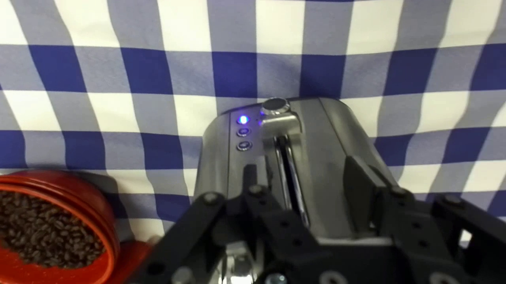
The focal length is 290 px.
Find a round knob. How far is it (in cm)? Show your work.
Position in the image: (274, 105)
Endpoints: (261, 107), (289, 105)
Size in the image = sqrt((289 - 261)^2 + (107 - 105)^2) = 28 px
Actual size: about 2.2 cm
Distance = focal length * actual size / size in the image = 290 * 2.2 / 28 = 22.8 cm
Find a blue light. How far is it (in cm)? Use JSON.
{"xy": [243, 119], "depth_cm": 24.8}
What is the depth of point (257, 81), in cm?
27.2
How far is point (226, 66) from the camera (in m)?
0.265
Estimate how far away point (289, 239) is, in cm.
8.9
